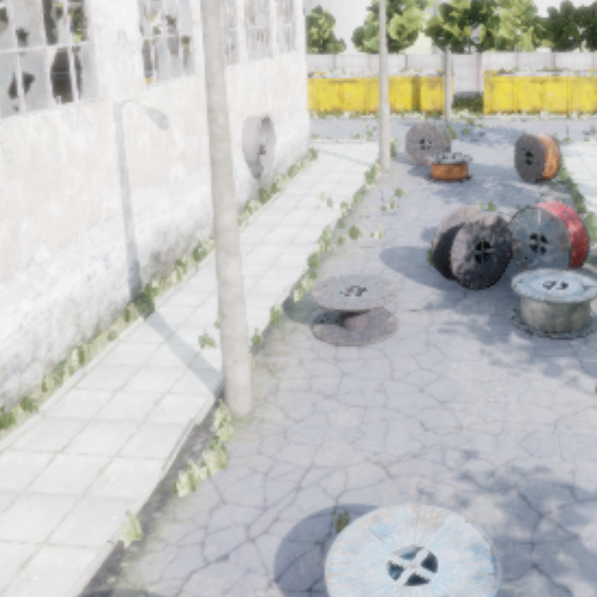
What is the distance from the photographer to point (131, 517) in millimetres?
11130

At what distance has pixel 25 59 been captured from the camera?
37236mm

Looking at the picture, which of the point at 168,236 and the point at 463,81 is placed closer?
the point at 168,236

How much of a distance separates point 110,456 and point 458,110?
40.8 m

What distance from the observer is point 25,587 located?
10731 millimetres

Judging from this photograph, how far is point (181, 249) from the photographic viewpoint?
70.9 ft

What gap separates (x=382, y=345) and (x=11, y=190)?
323 inches

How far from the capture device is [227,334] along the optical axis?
13348 mm

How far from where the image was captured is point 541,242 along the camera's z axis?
716 inches

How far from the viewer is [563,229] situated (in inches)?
686

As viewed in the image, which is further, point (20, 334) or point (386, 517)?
point (20, 334)

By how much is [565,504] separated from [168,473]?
20.8 feet

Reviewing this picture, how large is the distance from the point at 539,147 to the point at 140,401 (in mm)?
19428

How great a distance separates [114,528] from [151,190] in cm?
1009

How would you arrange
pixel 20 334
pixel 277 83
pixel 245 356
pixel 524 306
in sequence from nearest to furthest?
pixel 245 356 → pixel 20 334 → pixel 524 306 → pixel 277 83

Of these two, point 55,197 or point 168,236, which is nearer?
point 55,197

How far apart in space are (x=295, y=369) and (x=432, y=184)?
52.2ft

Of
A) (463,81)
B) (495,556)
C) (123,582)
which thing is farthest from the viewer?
(463,81)

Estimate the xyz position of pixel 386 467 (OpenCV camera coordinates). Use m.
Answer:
(1.53, 2.68, 12.14)

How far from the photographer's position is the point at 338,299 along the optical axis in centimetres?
1629

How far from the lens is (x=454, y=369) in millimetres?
14780

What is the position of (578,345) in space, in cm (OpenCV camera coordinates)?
(623, 102, 1522)

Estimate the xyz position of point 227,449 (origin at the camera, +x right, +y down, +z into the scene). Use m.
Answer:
(-1.12, 2.47, 13.04)
